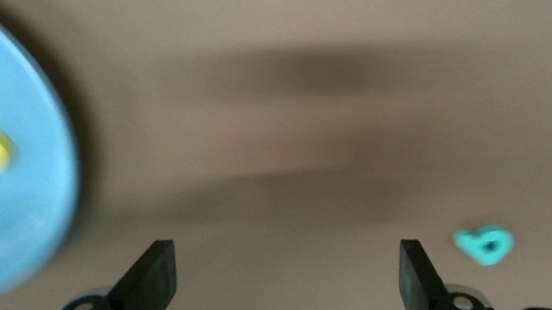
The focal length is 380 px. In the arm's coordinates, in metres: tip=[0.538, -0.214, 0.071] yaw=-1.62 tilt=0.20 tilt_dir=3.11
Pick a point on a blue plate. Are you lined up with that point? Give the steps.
Blue plate: at (35, 144)
Where the gripper would land: (295, 167)
Error right in the image: about -0.153 m
Error up in the image: about 0.022 m
Image right, in the arm's axes = (cos(yaw), sin(yaw)) = (cos(-1.62), sin(-1.62)) = (-0.049, -0.999)
Image up, in the arm's axes = (-sin(yaw), cos(yaw)) = (0.999, -0.049)
Move = error right * image right + error up * image up = -0.153 * (-0.049, -0.999) + 0.022 * (0.999, -0.049) = (0.029, 0.152) m
Target = tip + move = (0.538, -0.214) + (0.029, 0.152) = (0.567, -0.062) m
Length of the move = sqrt(0.029^2 + 0.152^2) = 0.155 m
Lined up (within 0.02 m)? 0.155 >= 0.02, so no
